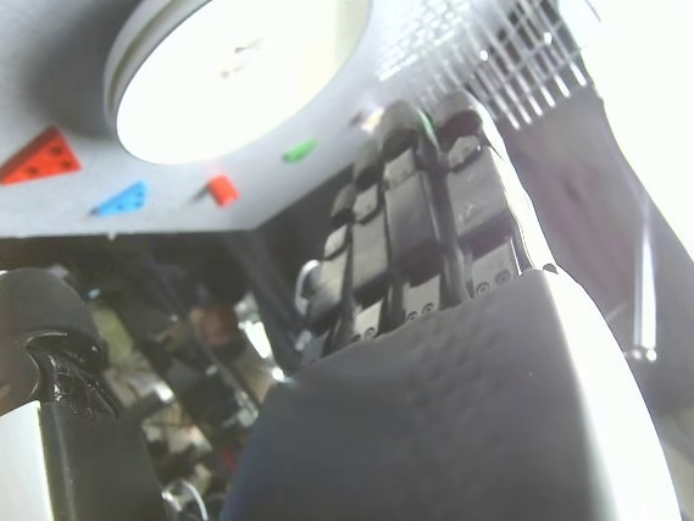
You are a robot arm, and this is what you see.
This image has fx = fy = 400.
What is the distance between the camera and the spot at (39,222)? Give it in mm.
351 millimetres.

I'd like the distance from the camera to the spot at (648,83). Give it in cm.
43.8 centimetres.

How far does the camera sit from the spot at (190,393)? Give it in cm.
219.1 centimetres.

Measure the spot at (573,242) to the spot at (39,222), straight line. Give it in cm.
102.4 centimetres.

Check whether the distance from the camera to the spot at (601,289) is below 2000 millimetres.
Yes.

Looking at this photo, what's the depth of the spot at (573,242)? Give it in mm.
965 millimetres.

